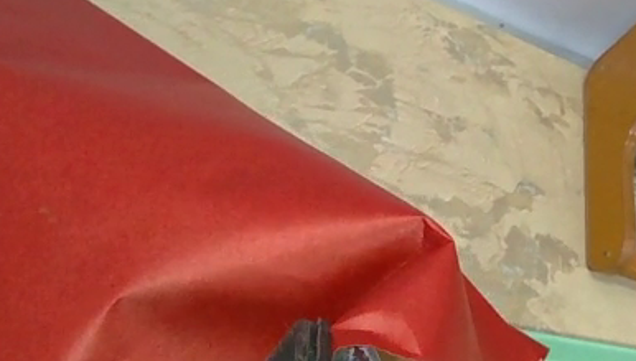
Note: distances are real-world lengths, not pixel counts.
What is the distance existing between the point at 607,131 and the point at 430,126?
0.449 feet

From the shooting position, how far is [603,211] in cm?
48.9

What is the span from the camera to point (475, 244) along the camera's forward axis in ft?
1.52

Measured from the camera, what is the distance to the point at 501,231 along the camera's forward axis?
1.560 feet

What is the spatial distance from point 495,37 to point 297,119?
199mm

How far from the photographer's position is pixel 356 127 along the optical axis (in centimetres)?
47.5

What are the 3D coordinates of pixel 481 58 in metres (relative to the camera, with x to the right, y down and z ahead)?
(0.127, -0.094, 0.546)

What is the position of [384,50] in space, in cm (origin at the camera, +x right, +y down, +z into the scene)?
(4.9, -9.3, 51.7)

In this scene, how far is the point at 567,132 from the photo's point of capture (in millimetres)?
541

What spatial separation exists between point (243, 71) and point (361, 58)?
0.09 meters

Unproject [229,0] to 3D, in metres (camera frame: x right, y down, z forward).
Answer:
(-0.058, -0.120, 0.490)

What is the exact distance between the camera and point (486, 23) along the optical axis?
568mm

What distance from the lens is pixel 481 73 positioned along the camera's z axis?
54.0 centimetres

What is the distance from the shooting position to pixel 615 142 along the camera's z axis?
1.649ft

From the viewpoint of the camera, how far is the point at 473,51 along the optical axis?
547 mm
